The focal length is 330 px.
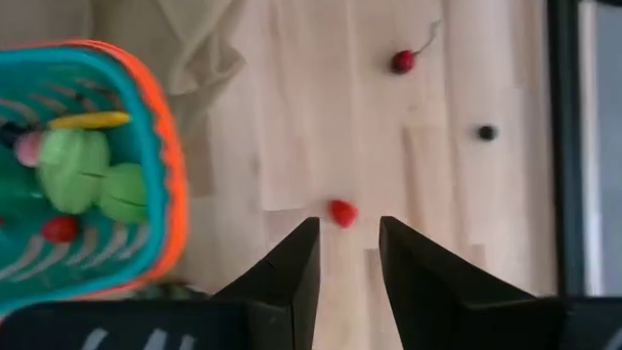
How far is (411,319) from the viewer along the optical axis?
0.08 metres

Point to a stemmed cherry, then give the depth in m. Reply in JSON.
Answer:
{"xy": [404, 59], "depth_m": 0.289}

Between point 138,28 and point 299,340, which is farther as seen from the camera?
point 138,28

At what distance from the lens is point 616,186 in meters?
0.30

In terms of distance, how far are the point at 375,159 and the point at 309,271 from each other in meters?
0.24

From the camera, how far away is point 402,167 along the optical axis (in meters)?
0.30

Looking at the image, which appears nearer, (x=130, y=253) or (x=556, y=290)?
(x=130, y=253)

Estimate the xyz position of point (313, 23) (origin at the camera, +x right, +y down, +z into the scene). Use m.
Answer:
(0.003, -0.137, 0.298)

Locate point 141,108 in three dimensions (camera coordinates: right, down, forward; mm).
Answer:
(-111, -43, 219)

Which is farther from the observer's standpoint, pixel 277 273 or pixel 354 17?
pixel 354 17

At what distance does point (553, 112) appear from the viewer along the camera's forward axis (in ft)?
0.97

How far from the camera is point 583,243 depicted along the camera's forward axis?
0.30 m

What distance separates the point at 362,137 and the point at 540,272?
21.6cm

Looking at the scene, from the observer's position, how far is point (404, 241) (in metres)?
0.08

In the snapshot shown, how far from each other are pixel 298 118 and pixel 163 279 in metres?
0.20

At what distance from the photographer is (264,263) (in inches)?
2.86

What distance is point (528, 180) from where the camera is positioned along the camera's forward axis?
0.30 m

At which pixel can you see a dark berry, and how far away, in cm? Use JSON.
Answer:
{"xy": [488, 132], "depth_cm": 29.8}

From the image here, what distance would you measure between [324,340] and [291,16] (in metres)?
0.30
